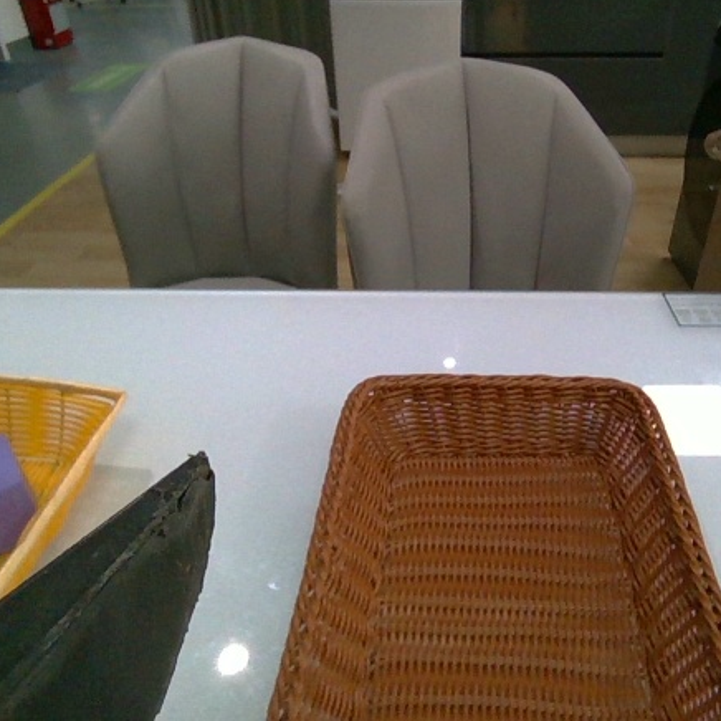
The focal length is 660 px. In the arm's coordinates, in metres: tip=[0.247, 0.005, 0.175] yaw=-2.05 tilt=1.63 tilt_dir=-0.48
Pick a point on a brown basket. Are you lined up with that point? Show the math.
Brown basket: at (508, 556)
Spot straight below the gripper: below the image
Gap right in the image ≈ 0.040 m
Gap up in the image ≈ 0.273 m
Image right, in the arm's axes = (cos(yaw), sin(yaw)) = (cos(-2.05), sin(-2.05)) = (-0.461, -0.887)
Image up, in the arm's axes = (-sin(yaw), cos(yaw)) = (0.887, -0.461)
Move = gap right × image right + gap up × image up = 0.040 × (-0.461, -0.887) + 0.273 × (0.887, -0.461) = (0.224, -0.161) m
Target = tip + move = (0.247, 0.005) + (0.224, -0.161) = (0.471, -0.156) m
Length of the move = √(0.224² + (-0.161)²) = 0.276 m
Lined up (within 0.02 m)? 0.276 ≥ 0.02, so no
